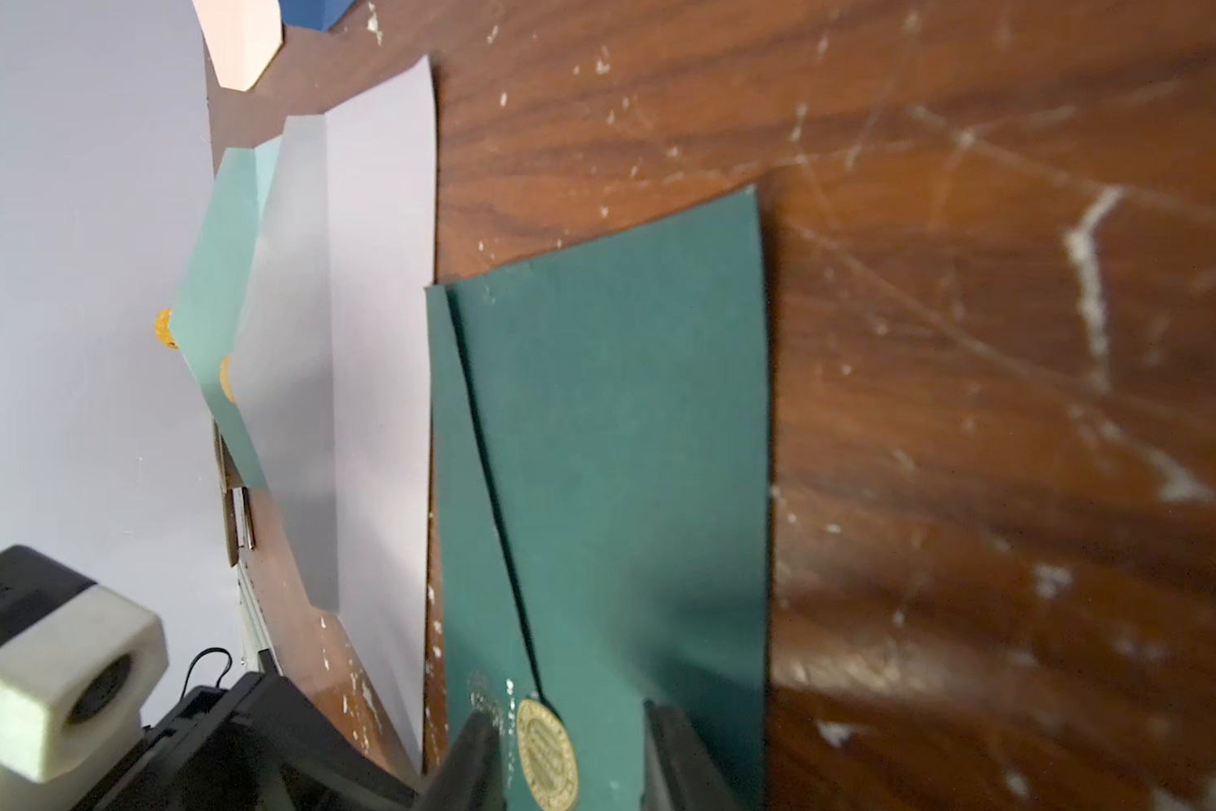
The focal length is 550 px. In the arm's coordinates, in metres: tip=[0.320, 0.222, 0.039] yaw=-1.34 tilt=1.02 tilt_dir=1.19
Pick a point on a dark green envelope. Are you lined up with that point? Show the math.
Dark green envelope: at (597, 351)
Where the gripper would land if lowered straight down: (642, 707)
Gap right in the picture ≈ -0.006 m
Gap up in the picture ≈ 0.066 m
Picture right, in the arm's axes = (cos(yaw), sin(yaw)) = (cos(-1.34), sin(-1.34)) = (0.229, -0.973)
Picture up, in the arm's axes = (-sin(yaw), cos(yaw)) = (0.973, 0.229)
Move = gap right · picture right + gap up · picture up = -0.006 · (0.229, -0.973) + 0.066 · (0.973, 0.229) = (0.063, 0.021) m
Goal = tip + move = (0.320, 0.222) + (0.063, 0.021) = (0.383, 0.243) m
Distance to move = √(0.063² + 0.021²) = 0.066 m
Lined up (within 0.02 m)? 0.066 ≥ 0.02, so no
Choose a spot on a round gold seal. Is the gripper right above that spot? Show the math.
Round gold seal: at (542, 736)
Where the gripper would land if lowered straight down: (642, 707)
Gap right in the picture ≈ -0.035 m
Gap up in the picture ≈ -0.019 m
Picture right, in the arm's axes = (cos(yaw), sin(yaw)) = (cos(-1.34), sin(-1.34)) = (0.229, -0.973)
Picture up, in the arm's axes = (-sin(yaw), cos(yaw)) = (0.973, 0.229)
Move = gap right · picture right + gap up · picture up = -0.035 · (0.229, -0.973) + (-0.019) · (0.973, 0.229) = (-0.027, 0.030) m
Goal = tip + move = (0.320, 0.222) + (-0.027, 0.030) = (0.293, 0.252) m
Distance to move = √((-0.027)² + 0.030²) = 0.040 m
Lined up (within 0.02 m)? 0.040 ≥ 0.02, so no
